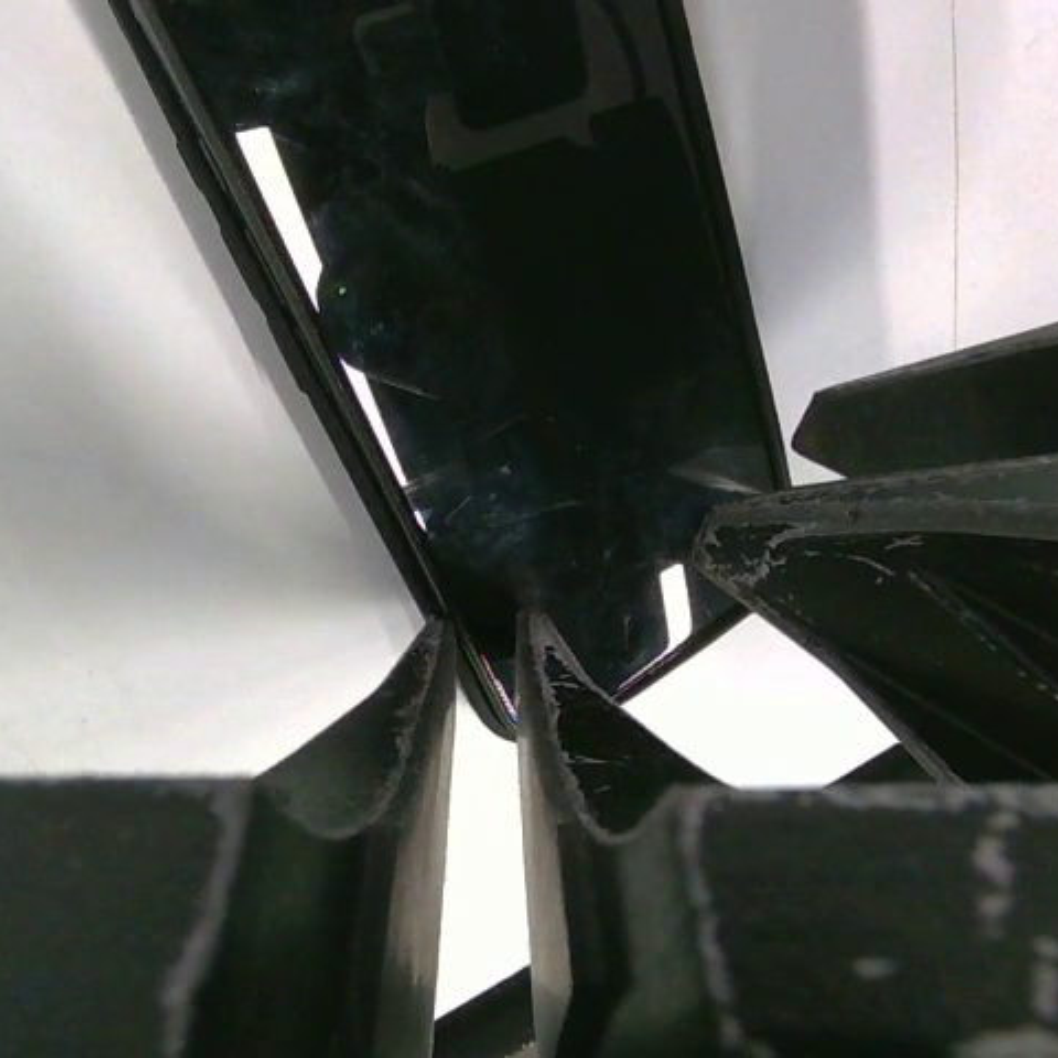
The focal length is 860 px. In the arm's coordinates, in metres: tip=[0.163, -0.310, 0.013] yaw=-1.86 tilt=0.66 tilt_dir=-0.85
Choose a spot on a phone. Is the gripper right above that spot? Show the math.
Phone: pixel (466, 192)
Where the gripper would land: (482, 622)
Error right in the image: about -0.003 m
Error up in the image: about 0.069 m
Image right, in the arm's axes = (cos(yaw), sin(yaw)) = (cos(-1.86), sin(-1.86)) = (-0.285, -0.958)
Image up, in the arm's axes = (-sin(yaw), cos(yaw)) = (0.958, -0.285)
Move = error right * image right + error up * image up = -0.003 * (-0.285, -0.958) + 0.069 * (0.958, -0.285) = (0.067, -0.017) m
Target = tip + move = (0.163, -0.310) + (0.067, -0.017) = (0.230, -0.327) m
Length of the move = sqrt(0.067^2 + (-0.017)^2) = 0.069 m
Lined up (within 0.02 m)? 0.069 >= 0.02, so no
